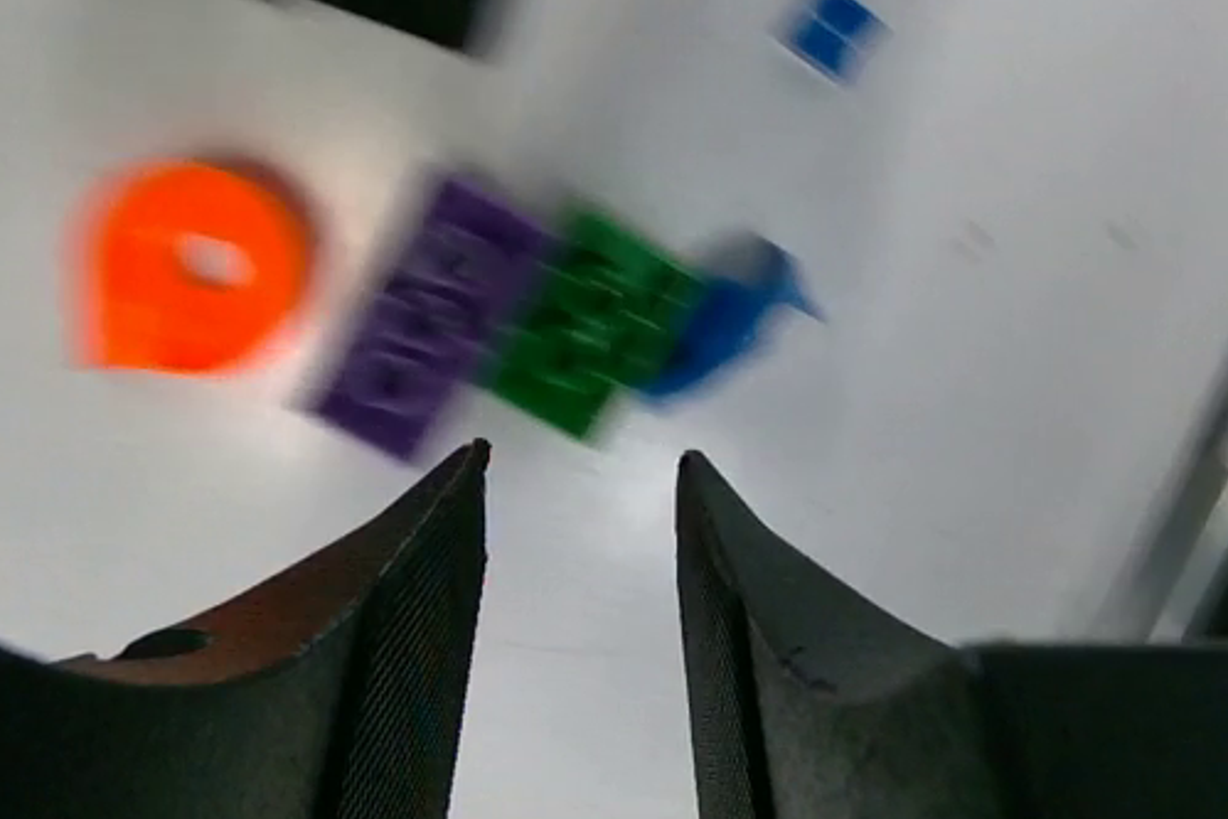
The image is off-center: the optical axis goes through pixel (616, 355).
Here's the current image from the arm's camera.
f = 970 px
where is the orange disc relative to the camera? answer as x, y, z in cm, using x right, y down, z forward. (-9.2, -2.3, 21.4)
